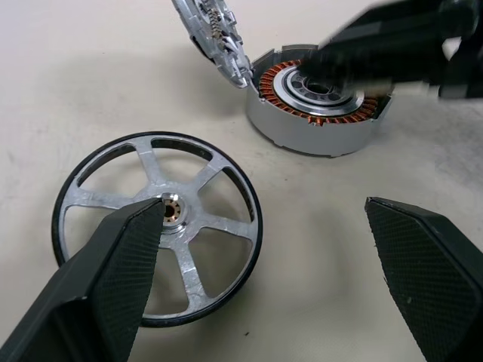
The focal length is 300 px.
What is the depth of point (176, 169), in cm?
15.9
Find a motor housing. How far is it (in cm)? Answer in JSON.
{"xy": [317, 113], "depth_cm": 17.0}
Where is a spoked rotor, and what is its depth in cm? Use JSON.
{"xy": [193, 218], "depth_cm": 11.7}
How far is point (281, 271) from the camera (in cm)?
12.4
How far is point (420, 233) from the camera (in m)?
0.073
